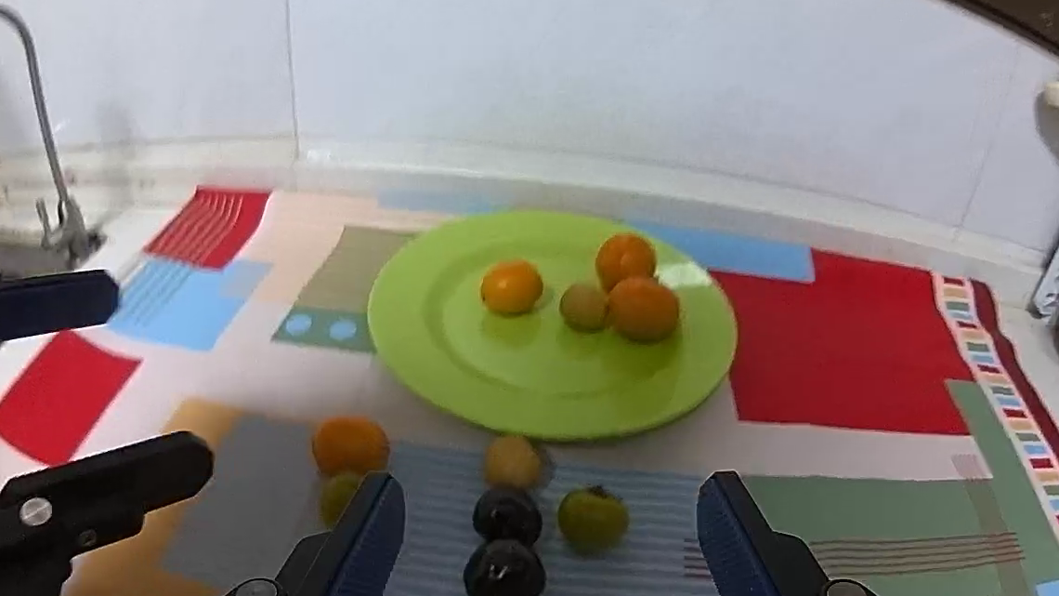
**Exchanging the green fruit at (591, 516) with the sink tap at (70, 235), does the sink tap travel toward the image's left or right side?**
Right

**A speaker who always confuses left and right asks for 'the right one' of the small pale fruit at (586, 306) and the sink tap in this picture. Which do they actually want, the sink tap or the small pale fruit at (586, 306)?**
The sink tap

